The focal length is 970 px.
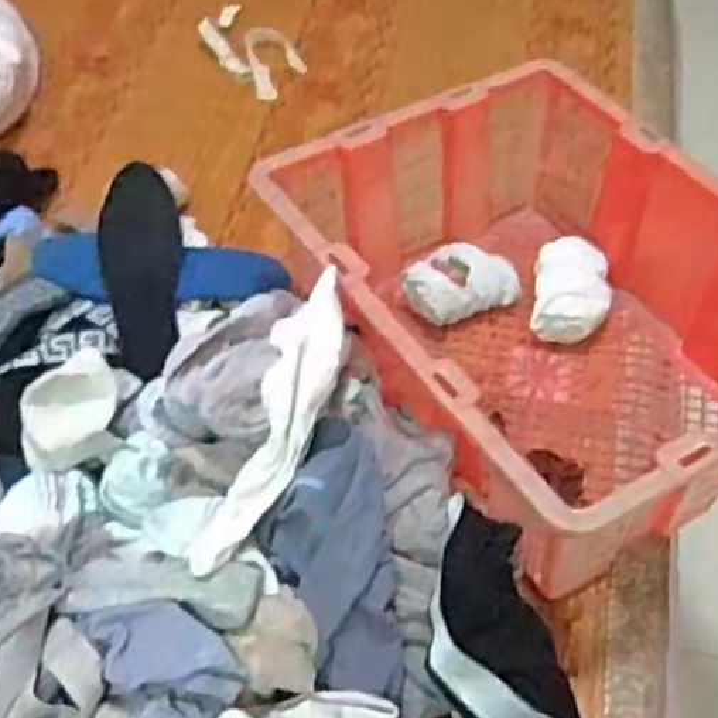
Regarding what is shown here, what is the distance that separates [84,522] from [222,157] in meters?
0.537

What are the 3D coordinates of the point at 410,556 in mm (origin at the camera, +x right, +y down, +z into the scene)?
(36, 138, 664)

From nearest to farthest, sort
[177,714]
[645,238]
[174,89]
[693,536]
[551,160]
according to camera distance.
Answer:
1. [177,714]
2. [645,238]
3. [551,160]
4. [174,89]
5. [693,536]

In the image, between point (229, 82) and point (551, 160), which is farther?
point (229, 82)

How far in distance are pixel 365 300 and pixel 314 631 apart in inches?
10.56

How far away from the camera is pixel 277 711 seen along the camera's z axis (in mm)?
622

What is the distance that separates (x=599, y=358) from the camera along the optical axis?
93.8 centimetres

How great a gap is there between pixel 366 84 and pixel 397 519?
0.704 metres

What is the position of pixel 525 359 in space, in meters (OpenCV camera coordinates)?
(0.159, 0.002, 0.927)

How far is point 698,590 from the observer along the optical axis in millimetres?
1827

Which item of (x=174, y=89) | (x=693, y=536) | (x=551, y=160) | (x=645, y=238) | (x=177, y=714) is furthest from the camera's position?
(x=693, y=536)

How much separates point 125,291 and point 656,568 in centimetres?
53.6

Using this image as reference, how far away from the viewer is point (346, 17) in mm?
1326

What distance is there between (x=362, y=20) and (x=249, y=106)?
212 millimetres

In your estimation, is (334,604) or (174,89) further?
(174,89)

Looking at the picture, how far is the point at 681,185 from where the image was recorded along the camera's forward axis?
87.4 cm

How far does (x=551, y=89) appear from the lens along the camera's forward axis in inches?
39.49

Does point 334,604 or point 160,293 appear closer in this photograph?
point 334,604

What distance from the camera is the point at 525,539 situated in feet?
2.459

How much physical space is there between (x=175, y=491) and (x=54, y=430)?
11.0cm

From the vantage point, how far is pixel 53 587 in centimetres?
63.7

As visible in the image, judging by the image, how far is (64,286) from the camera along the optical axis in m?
0.924

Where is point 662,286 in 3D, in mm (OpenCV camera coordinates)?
(289, -68, 927)
